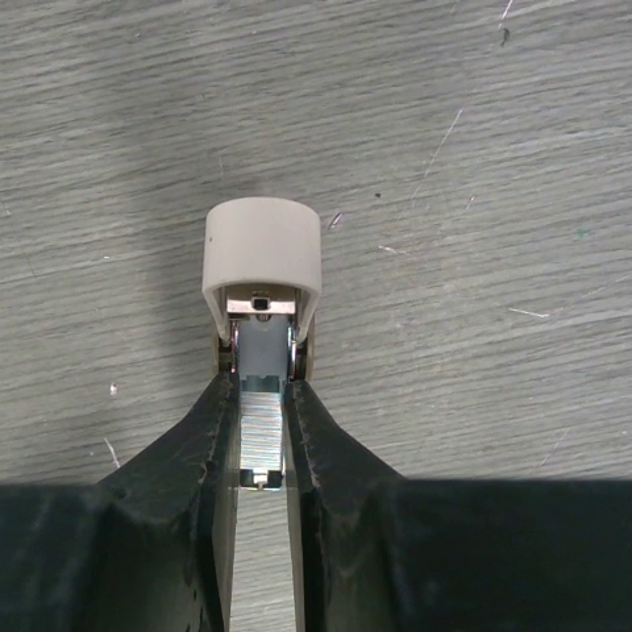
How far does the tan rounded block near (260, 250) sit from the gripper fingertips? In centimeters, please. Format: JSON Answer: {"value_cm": 6}
